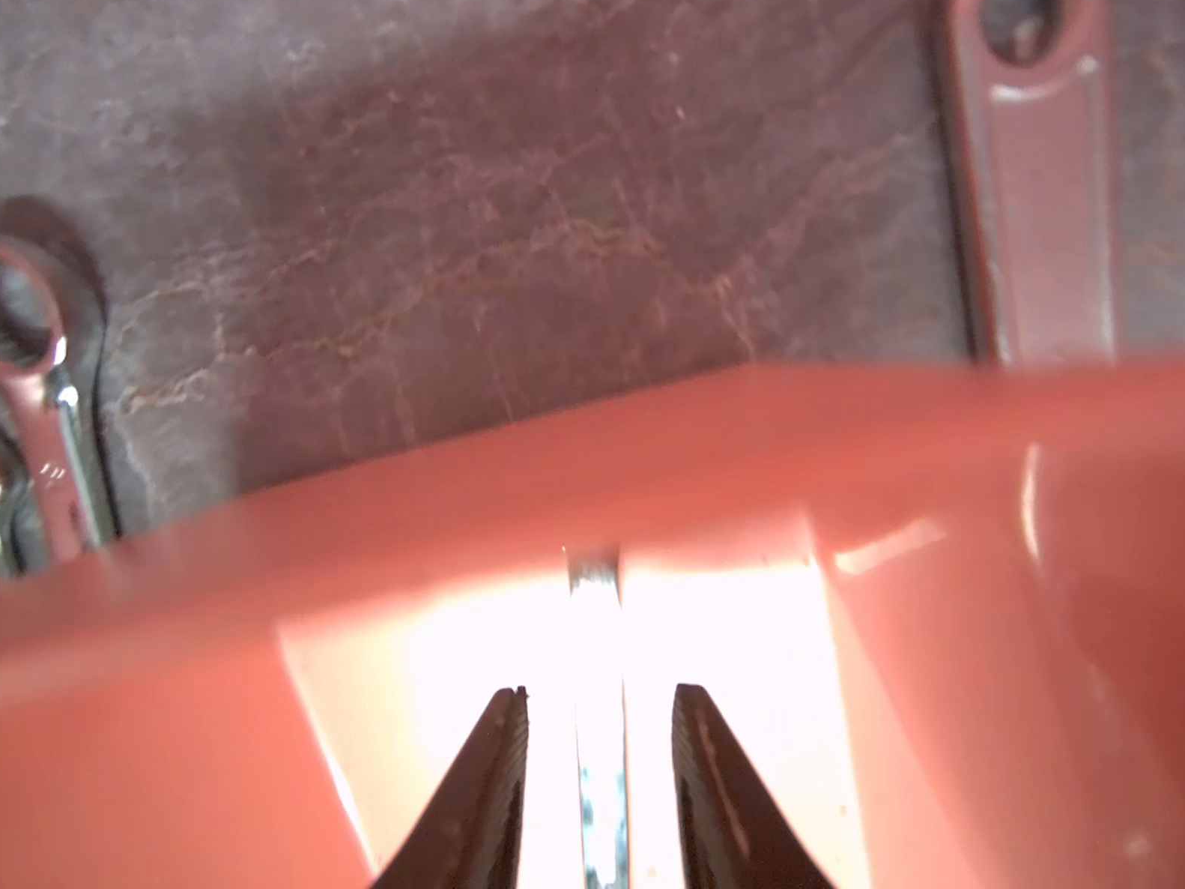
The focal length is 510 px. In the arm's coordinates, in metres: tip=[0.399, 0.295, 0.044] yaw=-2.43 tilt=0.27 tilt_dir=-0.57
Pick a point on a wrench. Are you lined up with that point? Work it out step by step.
Wrench: pixel (40, 362)
Spot straight below the gripper: (605, 619)
Offset right in the picture ≈ -0.134 m
Offset up in the picture ≈ 0.059 m
Picture right, in the arm's axes = (cos(yaw), sin(yaw)) = (cos(-2.43), sin(-2.43)) = (-0.757, -0.653)
Picture up, in the arm's axes = (-sin(yaw), cos(yaw)) = (0.653, -0.757)
Move = offset right × picture right + offset up × picture up = -0.134 × (-0.757, -0.653) + 0.059 × (0.653, -0.757) = (0.140, 0.043) m
New position = tip + move = (0.399, 0.295) + (0.140, 0.043) = (0.539, 0.338) m
Distance to move = √(0.140² + 0.043²) = 0.146 m
Lined up (within 0.02 m)? 0.146 ≥ 0.02, so no
